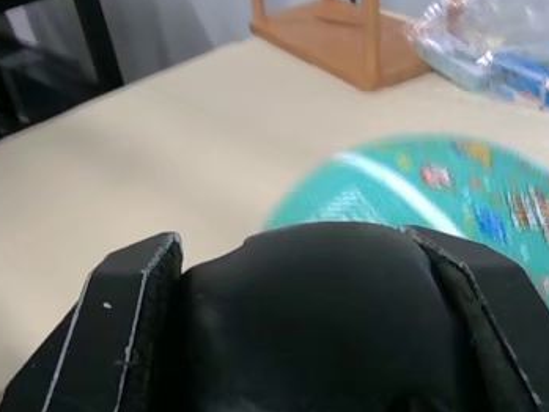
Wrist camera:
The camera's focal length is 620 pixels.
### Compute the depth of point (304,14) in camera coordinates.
88.7 cm

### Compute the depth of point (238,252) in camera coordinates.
8.5 cm

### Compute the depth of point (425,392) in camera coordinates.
6.5 cm

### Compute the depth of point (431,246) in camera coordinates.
8.5 cm

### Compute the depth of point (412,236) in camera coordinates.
9.1 cm

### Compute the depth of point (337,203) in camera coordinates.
25.0 cm

